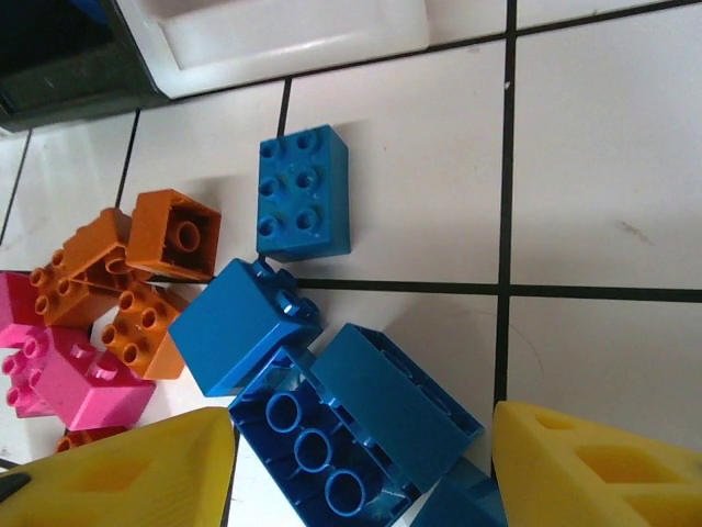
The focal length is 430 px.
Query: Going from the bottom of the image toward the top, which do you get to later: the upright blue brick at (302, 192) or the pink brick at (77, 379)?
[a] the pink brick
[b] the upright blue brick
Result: b
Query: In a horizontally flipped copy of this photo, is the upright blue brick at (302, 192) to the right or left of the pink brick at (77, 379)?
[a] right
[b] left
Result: b
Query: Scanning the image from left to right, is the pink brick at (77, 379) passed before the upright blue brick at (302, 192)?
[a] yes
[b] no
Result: a
